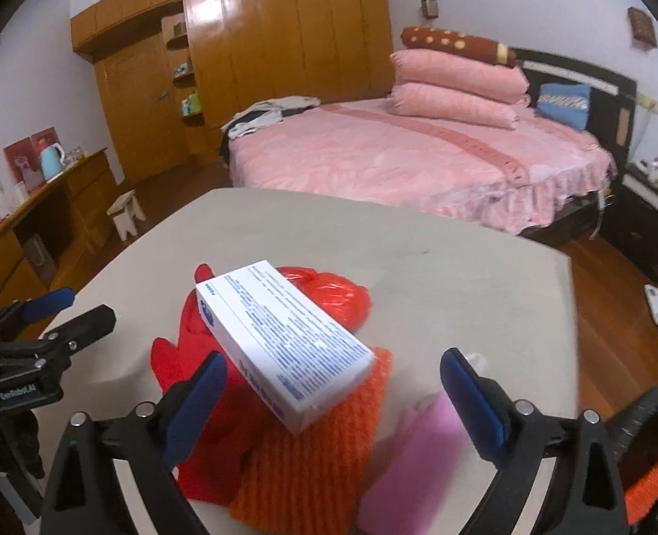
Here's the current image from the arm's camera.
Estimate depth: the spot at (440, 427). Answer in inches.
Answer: I'd estimate 4.7 inches.
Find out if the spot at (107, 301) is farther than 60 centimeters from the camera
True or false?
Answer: false
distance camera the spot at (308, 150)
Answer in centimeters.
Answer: Around 73.0 centimeters.
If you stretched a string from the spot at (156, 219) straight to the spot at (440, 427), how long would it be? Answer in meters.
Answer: About 2.208 meters, straight-line.
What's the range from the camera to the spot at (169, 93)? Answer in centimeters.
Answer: Roughly 230.8 centimeters.
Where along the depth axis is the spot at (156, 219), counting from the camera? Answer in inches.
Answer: The depth is 70.0 inches.
